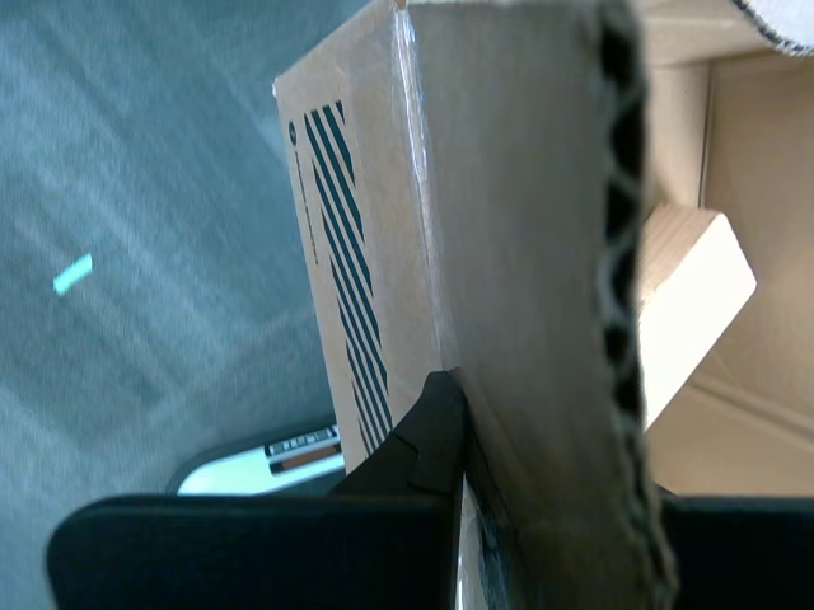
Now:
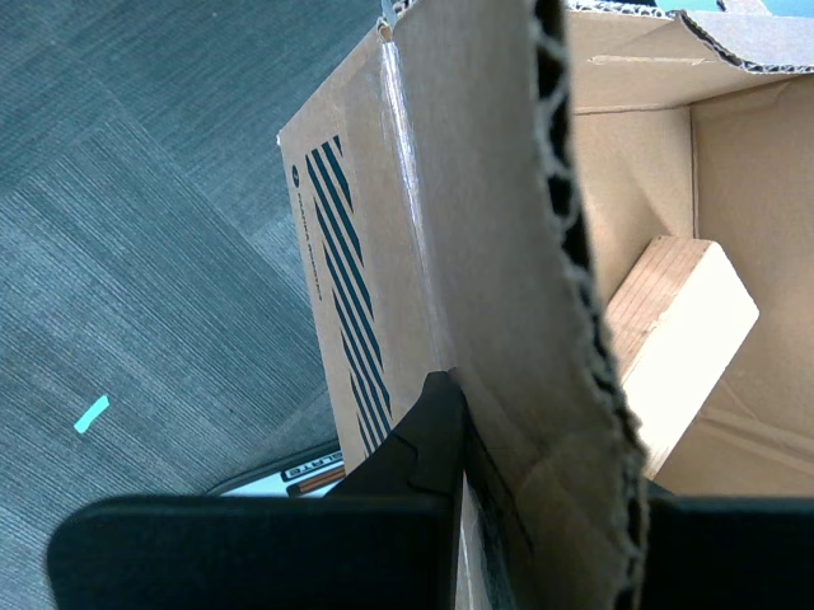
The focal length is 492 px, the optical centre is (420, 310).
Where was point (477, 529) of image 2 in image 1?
on the gripper
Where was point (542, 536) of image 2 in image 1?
on the gripper
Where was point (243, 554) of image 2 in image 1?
on the gripper
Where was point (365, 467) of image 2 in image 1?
on the gripper
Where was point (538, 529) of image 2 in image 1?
on the gripper
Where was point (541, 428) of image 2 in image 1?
on the gripper
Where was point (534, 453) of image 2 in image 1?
on the gripper
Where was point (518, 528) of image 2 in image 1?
on the gripper
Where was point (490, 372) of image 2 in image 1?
on the gripper
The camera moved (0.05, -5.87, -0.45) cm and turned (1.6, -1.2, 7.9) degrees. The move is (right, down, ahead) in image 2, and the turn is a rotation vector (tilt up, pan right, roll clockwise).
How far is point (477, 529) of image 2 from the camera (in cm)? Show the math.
Match in image 1: it moves with the camera, so can't triangulate
Depth by eye ~ 9.2 cm
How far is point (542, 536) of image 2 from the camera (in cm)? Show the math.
Match in image 1: it moves with the camera, so can't triangulate
Depth by eye ~ 5.8 cm
